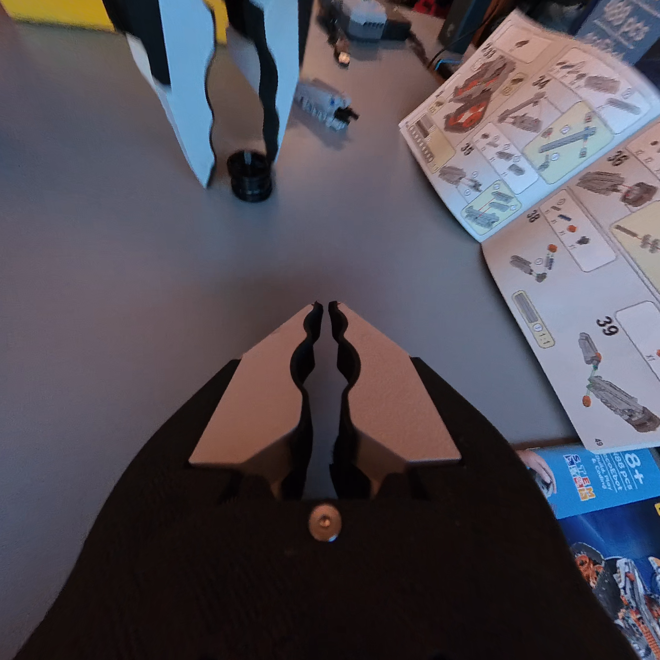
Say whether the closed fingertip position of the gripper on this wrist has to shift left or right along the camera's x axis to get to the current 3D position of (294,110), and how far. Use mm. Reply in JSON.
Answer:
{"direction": "left", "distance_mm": 34}

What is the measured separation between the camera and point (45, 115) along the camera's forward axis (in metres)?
0.196

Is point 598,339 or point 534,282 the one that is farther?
point 534,282

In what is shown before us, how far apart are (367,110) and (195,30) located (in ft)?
0.783

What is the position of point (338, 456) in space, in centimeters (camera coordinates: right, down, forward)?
(0.4, 6.7, 14.6)

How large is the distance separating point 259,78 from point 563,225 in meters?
0.238

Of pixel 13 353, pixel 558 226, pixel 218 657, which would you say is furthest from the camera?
pixel 558 226

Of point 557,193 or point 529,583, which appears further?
point 557,193

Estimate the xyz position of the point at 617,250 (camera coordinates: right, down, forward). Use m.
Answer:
(0.188, -0.052, 0.181)

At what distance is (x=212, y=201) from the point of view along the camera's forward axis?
20.0cm

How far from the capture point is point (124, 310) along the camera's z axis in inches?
5.95

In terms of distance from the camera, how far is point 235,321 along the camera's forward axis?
0.164 meters

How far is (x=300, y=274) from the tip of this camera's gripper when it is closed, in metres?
0.050

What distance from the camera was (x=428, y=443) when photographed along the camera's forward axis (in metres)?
0.068

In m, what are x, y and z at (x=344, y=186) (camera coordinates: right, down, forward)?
(0.013, -0.127, 0.246)

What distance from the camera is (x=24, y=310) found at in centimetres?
13.9

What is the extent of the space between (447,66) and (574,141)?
33.4cm

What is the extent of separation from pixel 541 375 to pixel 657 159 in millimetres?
150

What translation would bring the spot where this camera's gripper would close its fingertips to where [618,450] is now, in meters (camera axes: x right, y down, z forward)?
(0.182, 0.088, 0.020)

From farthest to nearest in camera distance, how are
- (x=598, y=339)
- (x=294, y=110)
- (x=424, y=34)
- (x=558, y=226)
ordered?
(x=424, y=34) → (x=294, y=110) → (x=558, y=226) → (x=598, y=339)

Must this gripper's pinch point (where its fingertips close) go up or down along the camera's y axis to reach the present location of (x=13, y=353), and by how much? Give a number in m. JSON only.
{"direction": "down", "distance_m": 0.024}

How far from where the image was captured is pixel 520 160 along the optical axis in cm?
21.6

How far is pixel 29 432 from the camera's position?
0.119m

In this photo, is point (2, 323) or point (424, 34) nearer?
point (2, 323)

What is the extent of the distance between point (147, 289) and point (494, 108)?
0.305 m

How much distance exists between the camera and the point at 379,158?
0.915ft

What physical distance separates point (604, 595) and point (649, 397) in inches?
4.41
